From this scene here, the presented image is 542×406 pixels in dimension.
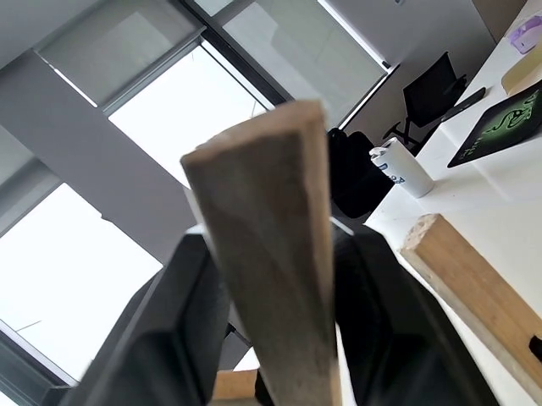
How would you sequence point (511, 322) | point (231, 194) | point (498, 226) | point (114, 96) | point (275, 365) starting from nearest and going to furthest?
1. point (231, 194)
2. point (275, 365)
3. point (511, 322)
4. point (498, 226)
5. point (114, 96)

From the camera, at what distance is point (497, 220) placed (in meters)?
0.448

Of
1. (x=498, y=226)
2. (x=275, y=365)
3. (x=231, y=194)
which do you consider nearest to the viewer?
(x=231, y=194)

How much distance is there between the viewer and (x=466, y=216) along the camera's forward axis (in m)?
0.520

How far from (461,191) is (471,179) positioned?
1.57 inches

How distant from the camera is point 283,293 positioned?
65 mm

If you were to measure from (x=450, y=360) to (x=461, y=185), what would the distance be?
2.305 feet

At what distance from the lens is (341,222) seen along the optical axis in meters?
0.086

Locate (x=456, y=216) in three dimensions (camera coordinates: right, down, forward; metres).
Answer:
(0.379, 0.003, 0.544)

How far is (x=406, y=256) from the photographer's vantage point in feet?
0.582

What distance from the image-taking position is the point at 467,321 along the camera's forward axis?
0.173 m

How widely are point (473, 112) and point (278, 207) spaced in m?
1.114

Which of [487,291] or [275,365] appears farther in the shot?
[487,291]

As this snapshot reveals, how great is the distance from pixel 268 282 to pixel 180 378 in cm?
3.0

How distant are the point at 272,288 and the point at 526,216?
52.1 centimetres

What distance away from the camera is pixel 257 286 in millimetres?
65

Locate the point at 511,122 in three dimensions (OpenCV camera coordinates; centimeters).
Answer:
(59.1, -23.4, 64.1)

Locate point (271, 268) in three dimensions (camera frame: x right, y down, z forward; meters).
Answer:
(-0.001, 0.013, 0.062)

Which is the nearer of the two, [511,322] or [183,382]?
[183,382]

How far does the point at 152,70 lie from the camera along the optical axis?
6.367 ft

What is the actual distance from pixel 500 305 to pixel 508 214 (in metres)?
0.380

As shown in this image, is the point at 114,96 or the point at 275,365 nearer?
the point at 275,365

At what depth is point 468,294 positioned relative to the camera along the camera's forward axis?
0.162 metres
